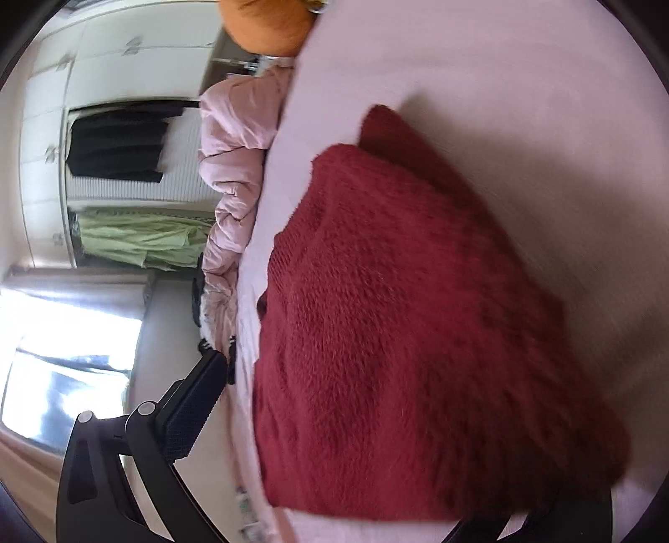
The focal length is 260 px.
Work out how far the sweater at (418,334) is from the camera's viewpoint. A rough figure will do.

0.10 m

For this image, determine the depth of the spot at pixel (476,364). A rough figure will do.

0.07 m

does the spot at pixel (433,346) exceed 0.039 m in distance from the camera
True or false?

true

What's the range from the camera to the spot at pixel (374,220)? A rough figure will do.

0.12 m

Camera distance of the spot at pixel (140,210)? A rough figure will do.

1.26 m

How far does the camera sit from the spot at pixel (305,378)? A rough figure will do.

0.17 m

